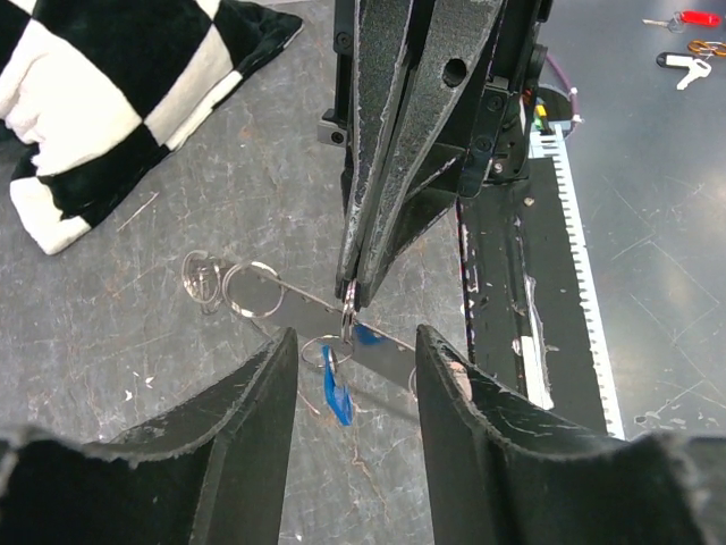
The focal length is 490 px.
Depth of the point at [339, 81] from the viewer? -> roughly 0.20 meters
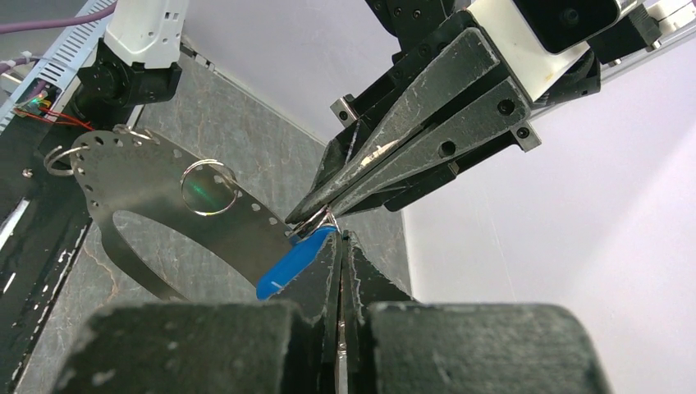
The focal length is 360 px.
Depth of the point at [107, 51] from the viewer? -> roughly 0.39 meters
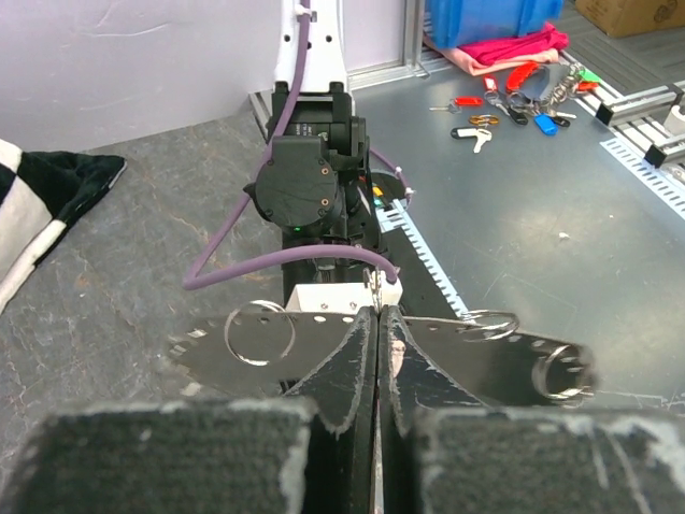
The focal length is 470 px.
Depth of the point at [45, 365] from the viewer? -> roughly 0.51 meters
